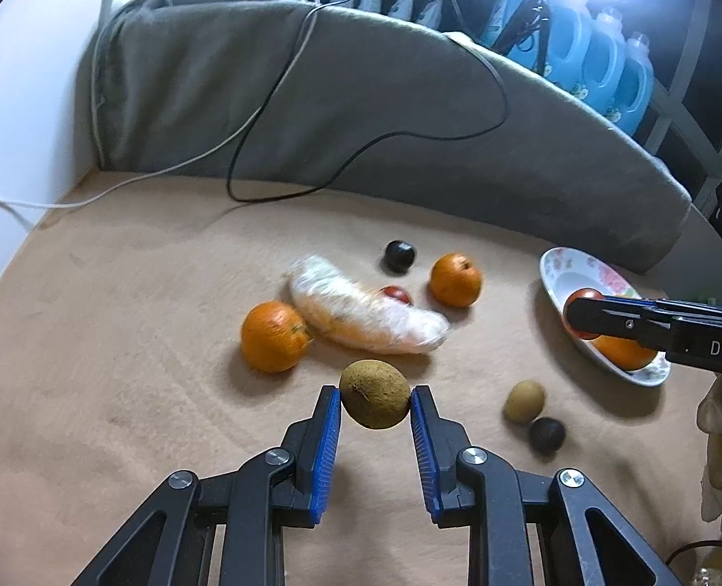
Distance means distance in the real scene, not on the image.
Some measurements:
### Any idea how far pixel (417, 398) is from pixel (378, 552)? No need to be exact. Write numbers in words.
seventy-six millimetres

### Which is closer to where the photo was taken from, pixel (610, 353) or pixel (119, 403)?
pixel (119, 403)

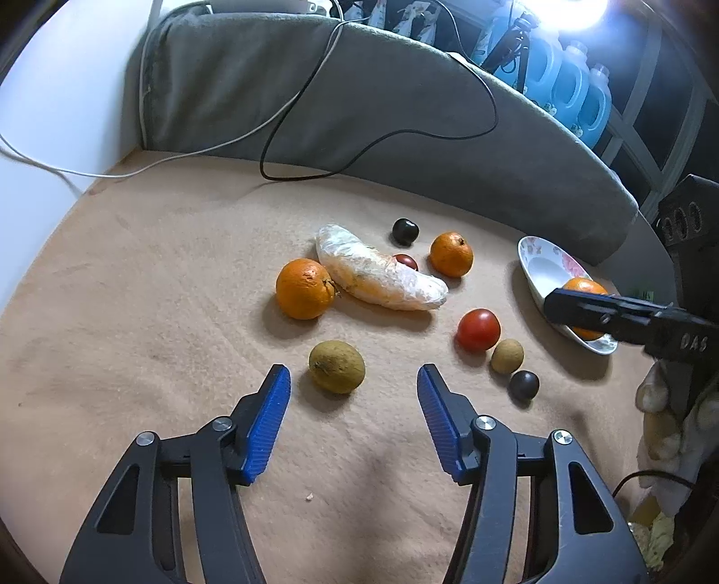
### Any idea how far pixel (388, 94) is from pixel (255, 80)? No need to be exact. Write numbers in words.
one hundred forty-seven millimetres

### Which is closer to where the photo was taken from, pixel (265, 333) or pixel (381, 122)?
pixel (265, 333)

